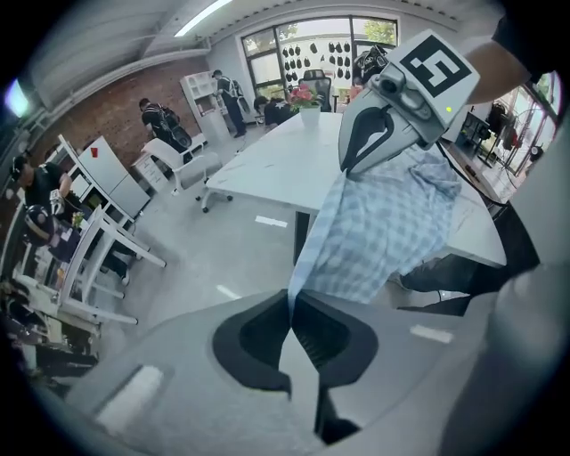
Find the depth of the spot at <226, 251>. Use cm. Return JSON.
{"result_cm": 106.5}

I need to know: is the spot at <222, 256> nearer the camera than the spot at <277, 186> is? Return JSON.
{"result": false}

Please report the distance between the lens and the spot at <385, 117>. Use cm. Return JSON.
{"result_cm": 11.8}

Estimate the distance from the camera to the spot at <199, 256>. Use cm. Return JSON.
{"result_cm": 107.2}

How far is the spot at <248, 262> from me, looking through this camera (cm)? Return JSON.
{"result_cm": 98.2}

Determine whether the spot at <216, 246> is located at a distance greater than 200 cm from the camera. Return JSON.
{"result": false}

